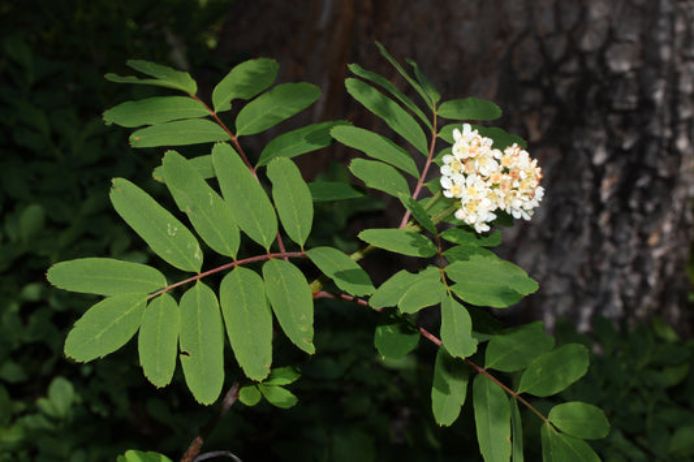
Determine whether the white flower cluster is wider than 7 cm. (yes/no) no
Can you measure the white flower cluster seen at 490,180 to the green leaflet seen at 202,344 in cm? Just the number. 12.0
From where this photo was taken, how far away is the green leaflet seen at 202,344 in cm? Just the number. 32.4
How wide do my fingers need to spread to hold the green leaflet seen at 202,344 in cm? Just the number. 1.5
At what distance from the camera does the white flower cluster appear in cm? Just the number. 33.9
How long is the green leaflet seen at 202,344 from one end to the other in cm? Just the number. 4.3
